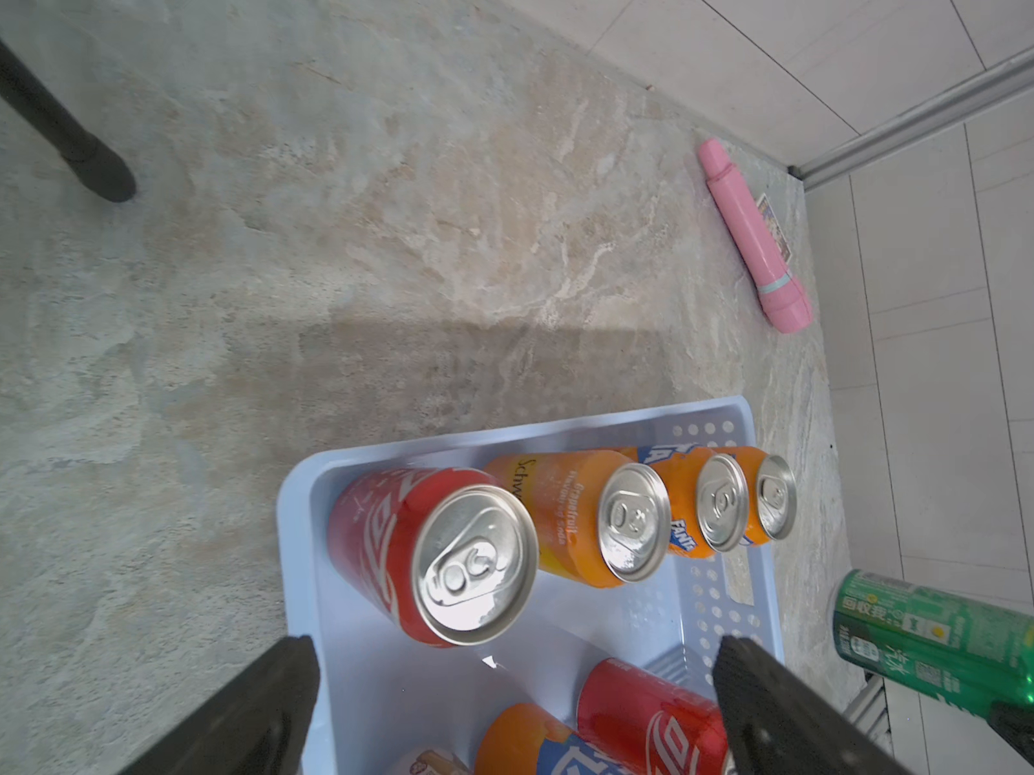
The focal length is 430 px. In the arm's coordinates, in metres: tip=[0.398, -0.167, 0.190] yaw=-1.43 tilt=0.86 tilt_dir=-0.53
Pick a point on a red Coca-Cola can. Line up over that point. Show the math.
Red Coca-Cola can: at (424, 557)
Going straight down, the gripper lands at: (410, 594)
Gap right in the image ≈ 0.004 m
Gap up in the image ≈ 0.012 m
Image right, in the arm's axes = (cos(yaw), sin(yaw)) = (cos(-1.43), sin(-1.43)) = (0.140, -0.990)
Image up, in the arm's axes = (-sin(yaw), cos(yaw)) = (0.990, 0.140)
Move = gap right · image right + gap up · image up = 0.004 · (0.140, -0.990) + 0.012 · (0.990, 0.140) = (0.012, -0.002) m
Target = tip + move = (0.398, -0.167) + (0.012, -0.002) = (0.410, -0.169) m
Distance to move = √(0.012² + (-0.002)²) = 0.012 m
Already lined up (within 0.02 m)? 0.012 < 0.02, so yes
